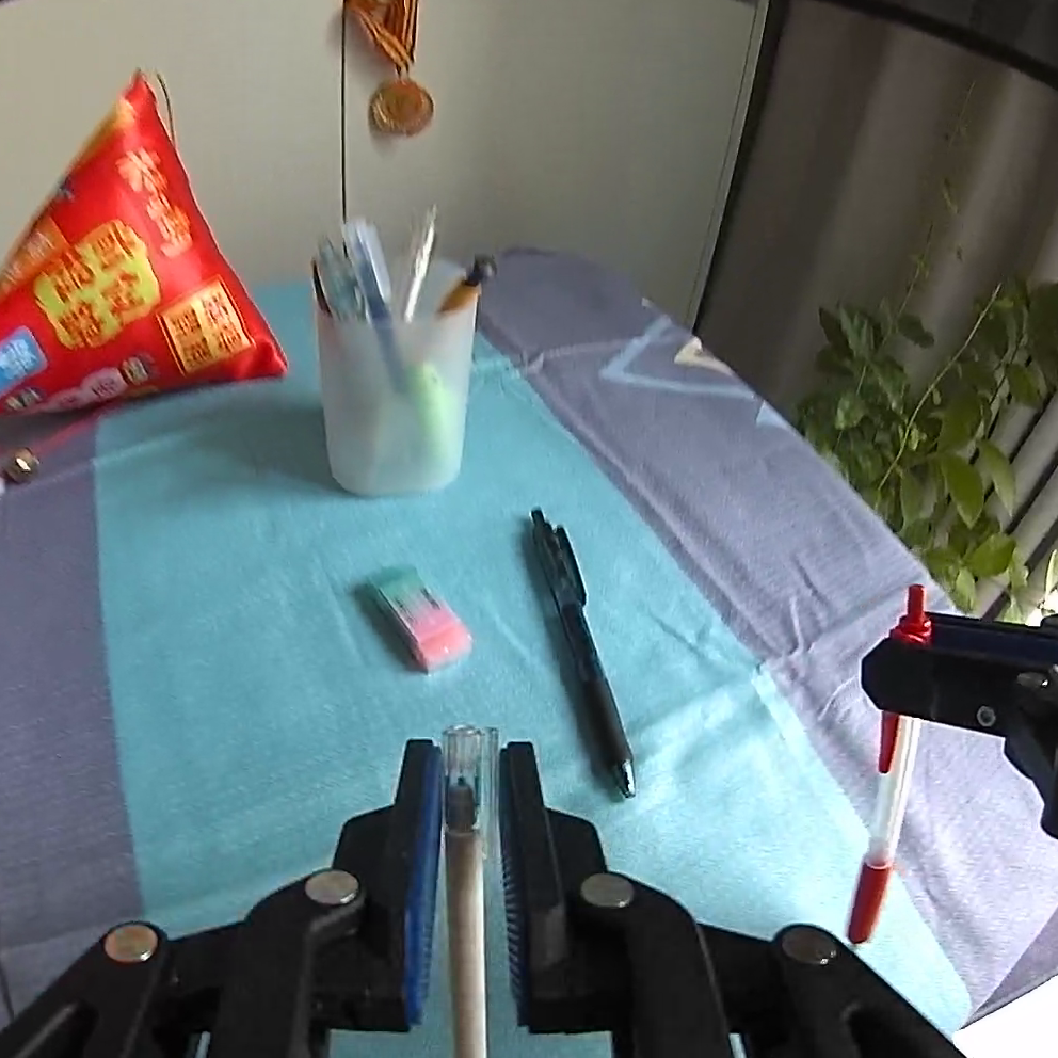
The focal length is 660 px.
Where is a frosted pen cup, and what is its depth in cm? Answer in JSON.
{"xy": [395, 380], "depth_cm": 25.7}
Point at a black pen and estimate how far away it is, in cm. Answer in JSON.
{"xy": [555, 552], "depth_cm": 28.1}
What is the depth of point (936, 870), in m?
0.199
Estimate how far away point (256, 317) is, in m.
0.346
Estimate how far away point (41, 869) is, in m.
0.178
